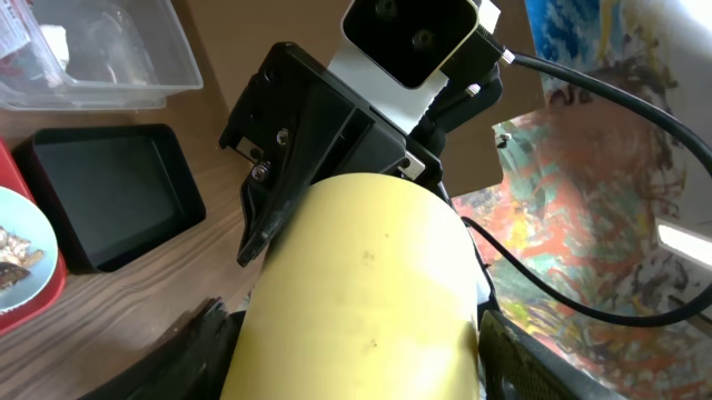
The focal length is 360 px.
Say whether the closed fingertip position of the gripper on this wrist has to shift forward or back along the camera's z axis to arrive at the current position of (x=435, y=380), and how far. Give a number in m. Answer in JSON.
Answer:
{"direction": "back", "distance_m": 0.021}

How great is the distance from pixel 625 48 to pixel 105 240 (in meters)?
3.287

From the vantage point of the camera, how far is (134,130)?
56.5 cm

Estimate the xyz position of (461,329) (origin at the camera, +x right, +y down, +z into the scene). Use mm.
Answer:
(25, 31, 86)

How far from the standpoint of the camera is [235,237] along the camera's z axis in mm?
800

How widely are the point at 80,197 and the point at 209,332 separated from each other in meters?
0.496

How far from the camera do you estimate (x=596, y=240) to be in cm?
290.7

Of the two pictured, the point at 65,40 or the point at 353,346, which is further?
the point at 65,40

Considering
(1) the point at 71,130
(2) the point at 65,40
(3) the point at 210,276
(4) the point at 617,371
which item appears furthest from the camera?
(4) the point at 617,371

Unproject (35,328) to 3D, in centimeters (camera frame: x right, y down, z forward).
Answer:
(-33.5, 13.3, 37.3)

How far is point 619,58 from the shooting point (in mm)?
2635

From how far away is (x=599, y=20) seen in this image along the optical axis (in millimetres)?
2648

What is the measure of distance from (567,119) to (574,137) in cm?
14.9

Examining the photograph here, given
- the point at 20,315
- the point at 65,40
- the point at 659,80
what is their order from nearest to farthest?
the point at 20,315, the point at 65,40, the point at 659,80

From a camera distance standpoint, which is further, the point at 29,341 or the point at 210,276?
the point at 210,276

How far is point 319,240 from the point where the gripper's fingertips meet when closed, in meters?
0.025

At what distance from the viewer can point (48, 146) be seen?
0.432 metres

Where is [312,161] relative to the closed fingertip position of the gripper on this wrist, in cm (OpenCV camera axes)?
(-1.4, -4.7, 2.7)

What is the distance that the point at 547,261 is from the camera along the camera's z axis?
300.3 centimetres

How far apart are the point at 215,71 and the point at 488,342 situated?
3.257 feet

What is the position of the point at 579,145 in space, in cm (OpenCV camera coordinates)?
(173.4, -43.3, 278.8)

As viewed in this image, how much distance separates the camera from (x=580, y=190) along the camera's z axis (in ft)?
9.350

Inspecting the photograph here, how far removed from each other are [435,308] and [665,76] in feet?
10.494

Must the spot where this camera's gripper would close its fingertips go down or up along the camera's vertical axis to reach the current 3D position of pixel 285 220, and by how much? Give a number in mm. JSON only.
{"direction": "up", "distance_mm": 27}

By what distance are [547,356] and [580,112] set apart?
3.238 metres

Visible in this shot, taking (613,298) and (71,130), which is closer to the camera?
(71,130)

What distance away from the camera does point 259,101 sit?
171 millimetres
